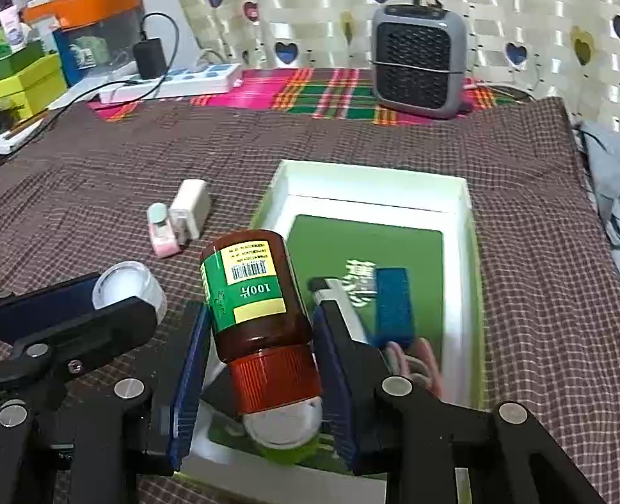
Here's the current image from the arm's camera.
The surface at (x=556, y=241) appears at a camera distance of 27.3 centimetres.
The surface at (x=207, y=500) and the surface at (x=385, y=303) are 14.7 centimetres apart.
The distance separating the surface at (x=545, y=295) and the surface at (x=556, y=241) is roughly 6.0 centimetres.
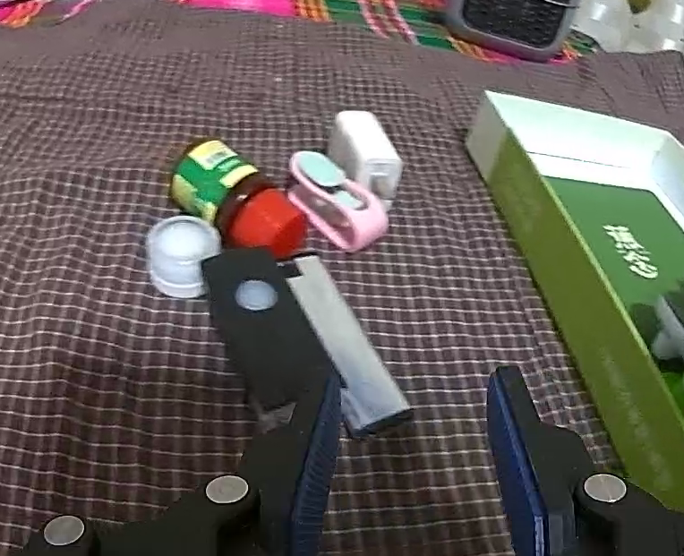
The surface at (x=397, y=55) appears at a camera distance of 37.5 centimetres.
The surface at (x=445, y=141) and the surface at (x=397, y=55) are 10.8 centimetres apart.
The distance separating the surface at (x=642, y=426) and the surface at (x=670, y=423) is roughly 1.3 centimetres.
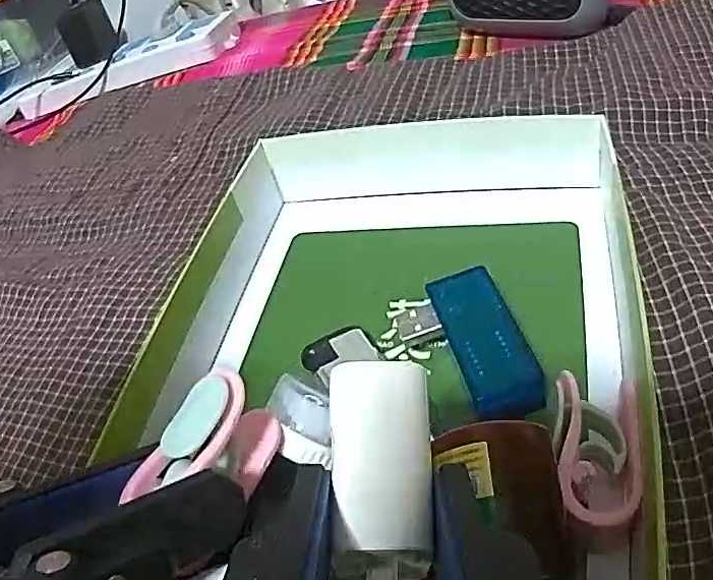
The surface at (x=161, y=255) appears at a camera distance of 29.8 centimetres.
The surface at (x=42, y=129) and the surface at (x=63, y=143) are 15.7 centimetres apart.
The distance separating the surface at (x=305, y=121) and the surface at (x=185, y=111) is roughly 11.6 centimetres.
